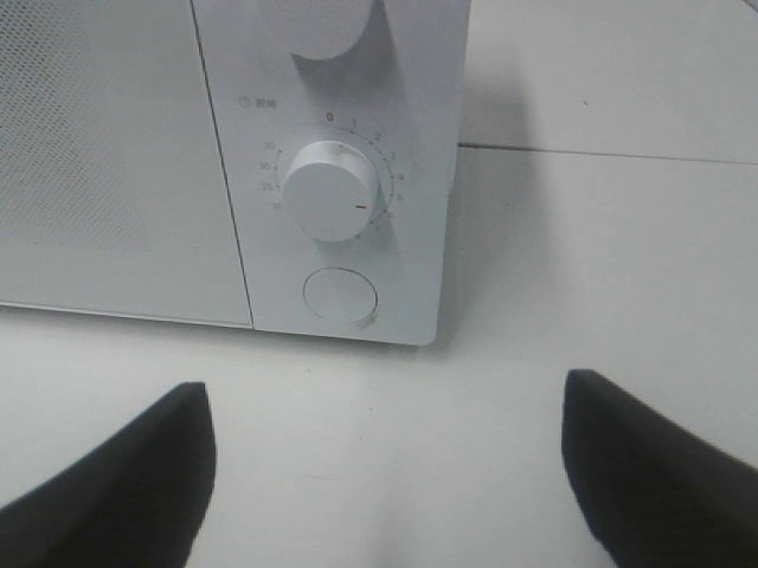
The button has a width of 35 mm.
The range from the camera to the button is 276 mm.
